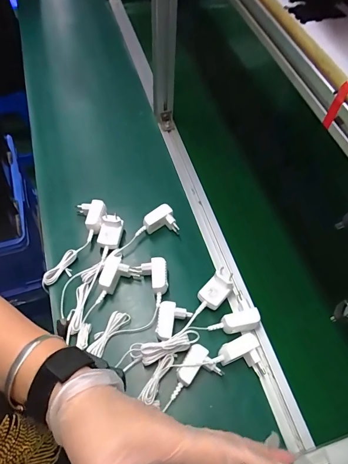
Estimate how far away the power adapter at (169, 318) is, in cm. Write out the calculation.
Endpoints: (186, 309), (157, 338)
Actual span ≈ 6.6 cm
Apparent span = √((186 − 157)² + (338 − 309)²) = 41 px
Focal length ≈ 330 px
Distance from the camera = focal length × actual span / apparent span = 330 × 6.6 / 41 = 53.1 cm
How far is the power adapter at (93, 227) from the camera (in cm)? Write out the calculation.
Endpoints: (94, 199), (53, 284)
Actual span ≈ 17.8 cm
Apparent span = √((94 − 53)² + (284 − 199)²) = 94 px
Distance from the camera = focal length × actual span / apparent span = 330 × 17.8 / 94 = 62.5 cm
